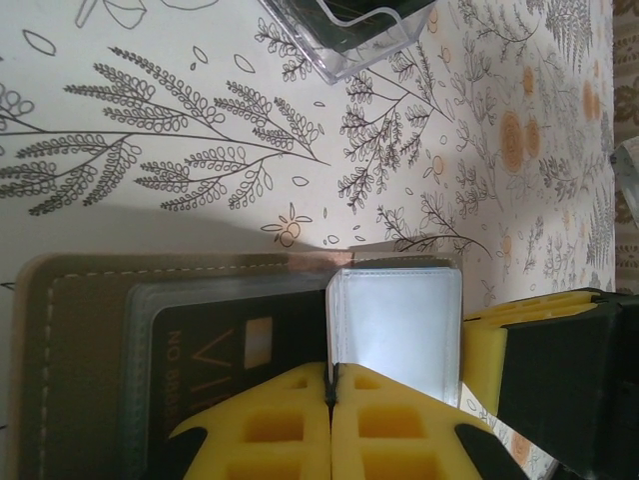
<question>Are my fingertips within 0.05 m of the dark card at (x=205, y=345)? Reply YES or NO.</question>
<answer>YES</answer>
